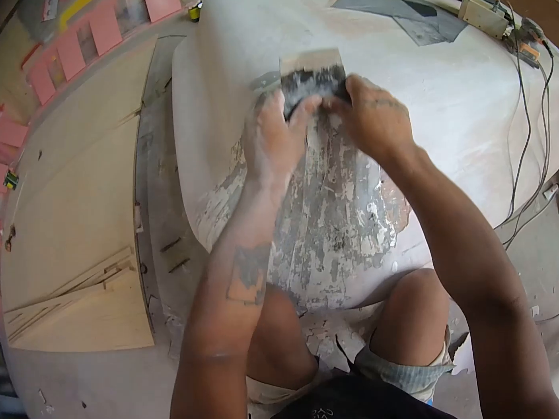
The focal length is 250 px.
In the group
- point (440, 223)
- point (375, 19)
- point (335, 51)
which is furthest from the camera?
point (375, 19)

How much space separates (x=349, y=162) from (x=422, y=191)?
142 mm

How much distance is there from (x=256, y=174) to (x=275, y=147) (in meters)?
0.04

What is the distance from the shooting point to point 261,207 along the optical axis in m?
0.28

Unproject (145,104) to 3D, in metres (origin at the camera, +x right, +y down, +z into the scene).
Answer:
(-0.923, -0.690, 1.353)

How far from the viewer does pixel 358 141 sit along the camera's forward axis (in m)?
0.28

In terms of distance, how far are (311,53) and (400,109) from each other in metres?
0.13

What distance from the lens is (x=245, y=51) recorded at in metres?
0.43

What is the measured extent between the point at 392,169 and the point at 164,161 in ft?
3.70

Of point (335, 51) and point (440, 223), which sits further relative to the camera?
point (335, 51)

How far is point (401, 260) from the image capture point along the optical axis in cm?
41.0

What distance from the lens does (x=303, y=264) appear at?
429mm

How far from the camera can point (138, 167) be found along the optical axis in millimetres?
1131

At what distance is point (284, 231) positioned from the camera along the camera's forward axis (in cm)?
43.9

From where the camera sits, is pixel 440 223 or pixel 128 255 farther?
pixel 128 255

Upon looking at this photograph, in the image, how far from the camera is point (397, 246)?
0.41 metres

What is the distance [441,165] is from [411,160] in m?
0.25

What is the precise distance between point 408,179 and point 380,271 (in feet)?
0.75

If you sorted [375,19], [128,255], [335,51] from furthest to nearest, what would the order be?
[128,255] → [375,19] → [335,51]

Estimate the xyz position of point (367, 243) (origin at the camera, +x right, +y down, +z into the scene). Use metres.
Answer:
(0.155, 0.062, 0.413)

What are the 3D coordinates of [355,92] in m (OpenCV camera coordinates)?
(0.091, -0.144, 0.265)

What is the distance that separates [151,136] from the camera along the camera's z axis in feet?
3.96
